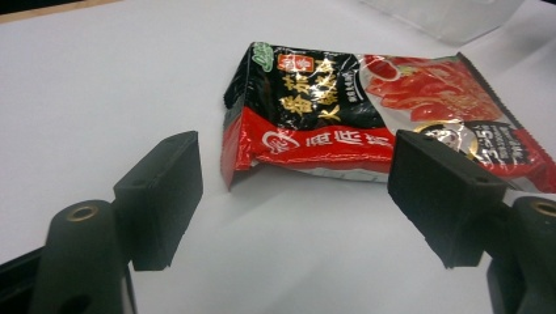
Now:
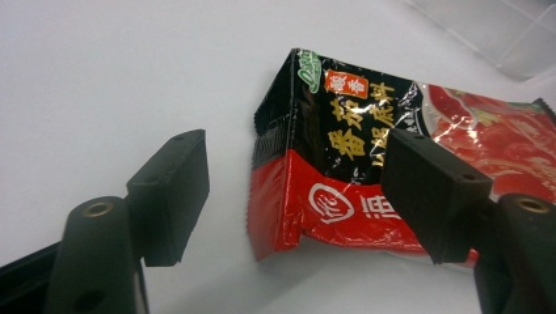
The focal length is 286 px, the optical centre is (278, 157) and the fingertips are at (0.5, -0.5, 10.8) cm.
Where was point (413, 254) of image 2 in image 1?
[344, 166]
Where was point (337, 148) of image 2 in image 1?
[288, 108]
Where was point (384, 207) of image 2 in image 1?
[322, 140]
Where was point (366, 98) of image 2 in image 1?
[312, 71]
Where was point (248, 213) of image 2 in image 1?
[221, 161]
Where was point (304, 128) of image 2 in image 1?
[258, 95]
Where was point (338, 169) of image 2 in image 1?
[289, 122]
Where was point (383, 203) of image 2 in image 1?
[321, 137]
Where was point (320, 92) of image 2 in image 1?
[273, 71]
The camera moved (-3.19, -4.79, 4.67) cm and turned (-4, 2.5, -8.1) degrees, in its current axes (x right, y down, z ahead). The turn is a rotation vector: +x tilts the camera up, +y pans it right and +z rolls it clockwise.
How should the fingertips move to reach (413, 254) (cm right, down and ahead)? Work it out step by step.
Same point in image 1: (344, 166)
Lens distortion: small
Corrected for the turn = (344, 166) rotated by (4, -2.5, 8.1) degrees = (330, 154)
Disparity in y = 154 - 254 = -100 px
Pixels from centre = 154 - 157 = -3 px
Depth = (focal length × move down - pixels from centre × move ahead) / disparity = (286 × (-4.79) - (-3) × 4.67) / (-100) = (-1369.94 - (-14.01)) / (-100) = -1355.93 / (-100) = 13.6 cm
Right of the camera = (x - centre x) × depth / focal length = (413 - 278) × 13.6 / 286 = 6.4 cm
Down from the camera = (y - centre y) × depth / focal length = (254 - 157) × 13.6 / 286 = 4.6 cm
Offset = (right, down, depth) - fingertips = (6.4, 4.6, 13.6) - (0.5, -0.5, 10.8) = (5.9, 5.1, 2.8) cm
Would the fingertips close on that exact spot? no
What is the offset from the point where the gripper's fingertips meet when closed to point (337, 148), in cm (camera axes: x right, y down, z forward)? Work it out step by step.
Same point in image 1: (288, 108)
Lens distortion: small
Corrected for the turn = (288, 108) rotated by (4, -2.5, 8.1) degrees = (284, 88)
Disparity in y = 88 - 148 = -60 px
Pixels from centre = 88 - 157 = -69 px
Depth = (focal length × move down - pixels from centre × move ahead) / disparity = (286 × (-4.79) - (-69) × 4.67) / (-60) = (-1369.94 - (-322.23)) / (-60) = -1047.71 / (-60) = 17.5 cm
Right of the camera = (x - centre x) × depth / focal length = (337 - 278) × 17.5 / 286 = 3.6 cm
Down from the camera = (y - centre y) × depth / focal length = (148 - 157) × 17.5 / 286 = -0.6 cm
Offset = (right, down, depth) - fingertips = (3.6, -0.6, 17.5) - (0.5, -0.5, 10.8) = (3.1, -0.1, 6.7) cm
Would the fingertips close on that exact spot? no
